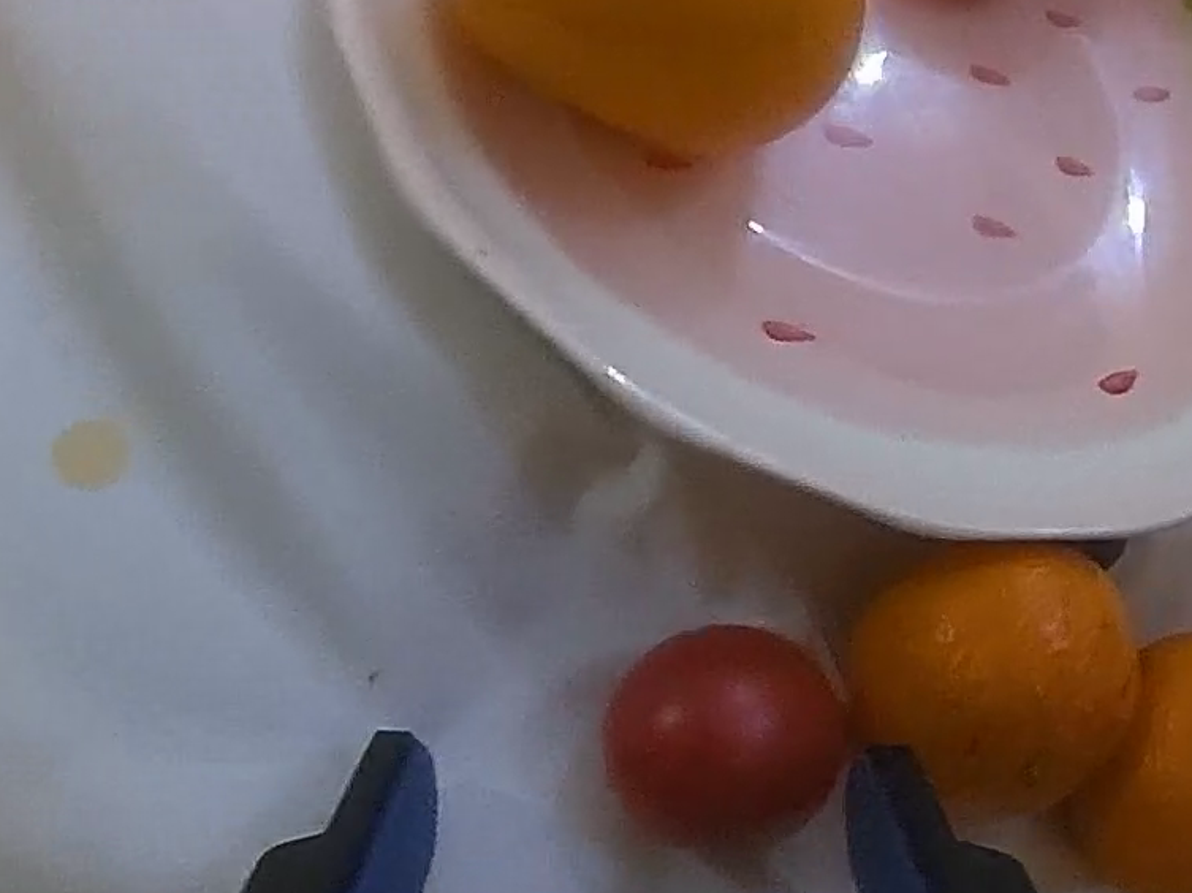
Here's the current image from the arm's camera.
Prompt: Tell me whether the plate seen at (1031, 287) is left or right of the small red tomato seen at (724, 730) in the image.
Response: right

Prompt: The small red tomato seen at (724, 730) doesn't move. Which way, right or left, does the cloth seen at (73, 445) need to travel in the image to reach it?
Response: right

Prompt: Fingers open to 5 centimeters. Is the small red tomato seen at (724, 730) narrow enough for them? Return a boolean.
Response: true

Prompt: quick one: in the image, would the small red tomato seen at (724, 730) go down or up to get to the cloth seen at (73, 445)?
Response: up

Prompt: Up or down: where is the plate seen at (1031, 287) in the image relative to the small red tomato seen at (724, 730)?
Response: up

